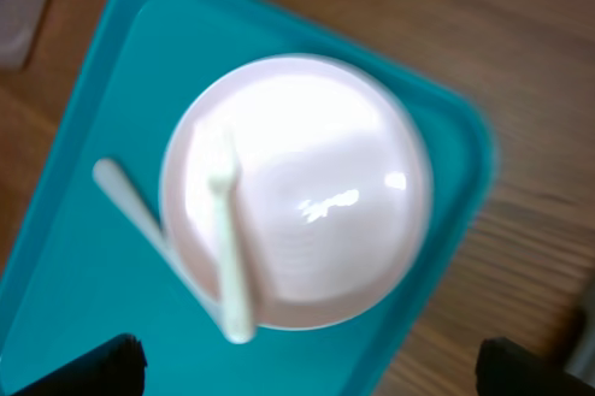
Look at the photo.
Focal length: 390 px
How far do I shift left or right to line up with the white plastic utensil at 239,329? Answer: left by 2.0 inches
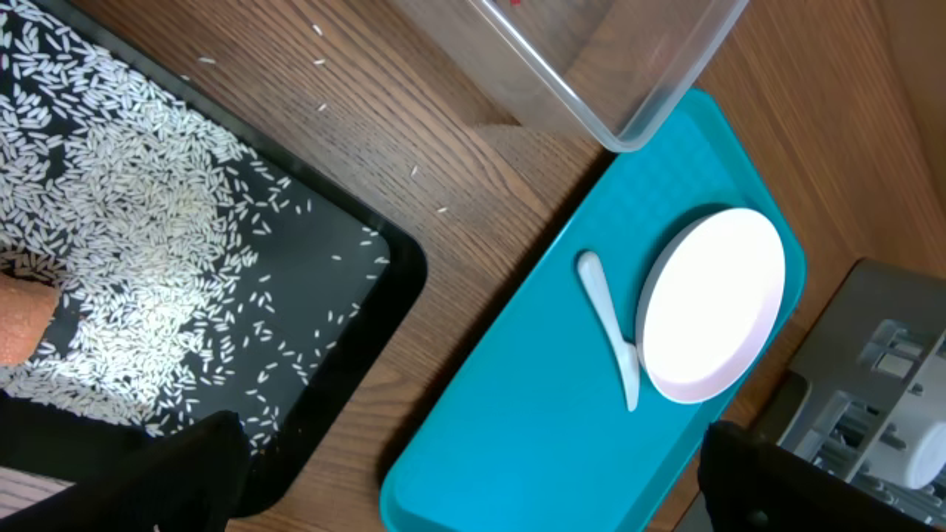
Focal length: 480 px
How far do I shift left or right to line up with the black tray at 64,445? Answer: left by 8.0 inches
